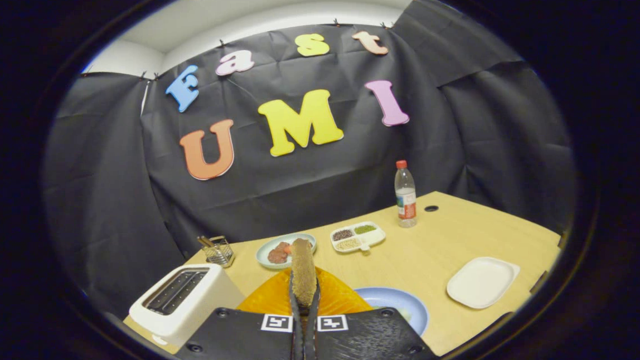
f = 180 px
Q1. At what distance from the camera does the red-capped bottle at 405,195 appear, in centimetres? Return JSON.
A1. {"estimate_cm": 48.9}

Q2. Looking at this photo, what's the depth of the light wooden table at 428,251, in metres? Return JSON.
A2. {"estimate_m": 0.348}

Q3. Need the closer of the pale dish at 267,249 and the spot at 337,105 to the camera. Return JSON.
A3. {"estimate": "pale dish at 267,249"}

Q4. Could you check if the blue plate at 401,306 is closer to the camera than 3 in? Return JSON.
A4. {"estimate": false}

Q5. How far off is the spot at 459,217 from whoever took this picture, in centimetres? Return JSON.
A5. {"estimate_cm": 43.4}

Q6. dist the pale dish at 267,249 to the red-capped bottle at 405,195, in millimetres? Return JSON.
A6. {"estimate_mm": 500}

